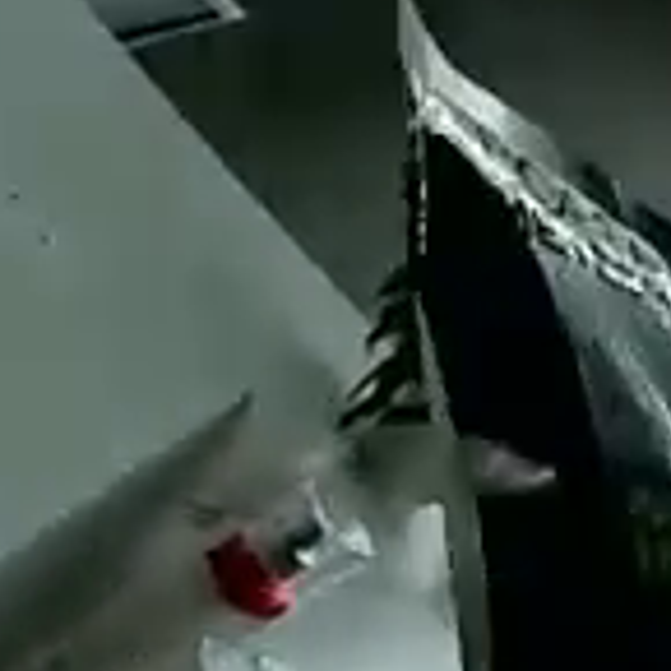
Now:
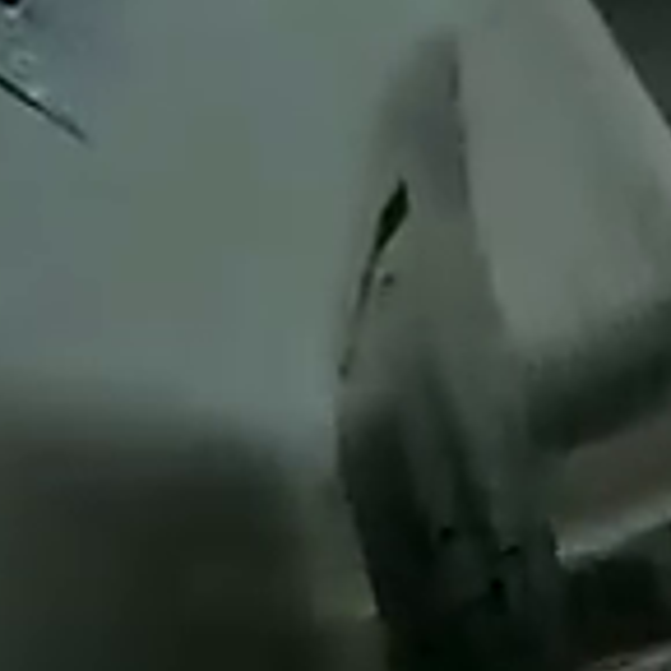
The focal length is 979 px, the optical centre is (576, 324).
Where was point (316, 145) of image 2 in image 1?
out of view
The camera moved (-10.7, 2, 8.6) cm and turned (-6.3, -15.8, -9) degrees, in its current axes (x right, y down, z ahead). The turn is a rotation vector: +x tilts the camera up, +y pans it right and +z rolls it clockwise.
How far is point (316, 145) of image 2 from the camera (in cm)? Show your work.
In image 1: out of view, so can't triangulate
Depth ≈ 32.7 cm
